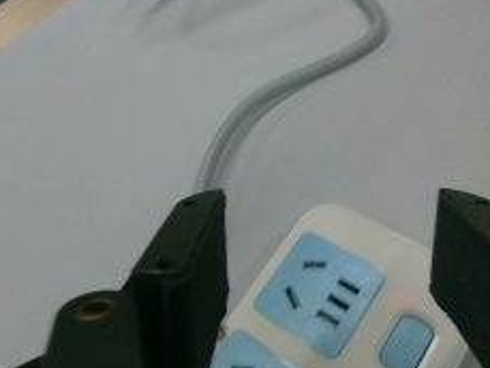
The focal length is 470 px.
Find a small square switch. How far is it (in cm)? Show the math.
Location: (407, 343)
Opposite edges: (390, 337), (425, 354)
Size in pixels = √((425 - 390)² + (354 - 337)²) = 39 px
Real size ≈ 1.1 cm
Distance = focal length × real size / size in pixels = 470 × 1.1 / 39 = 13.3 cm
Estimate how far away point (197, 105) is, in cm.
25.7
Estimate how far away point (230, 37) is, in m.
0.280
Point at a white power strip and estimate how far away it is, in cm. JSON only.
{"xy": [326, 339], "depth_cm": 15.0}
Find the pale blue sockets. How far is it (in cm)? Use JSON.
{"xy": [322, 294], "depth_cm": 15.7}
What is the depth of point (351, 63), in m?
0.248
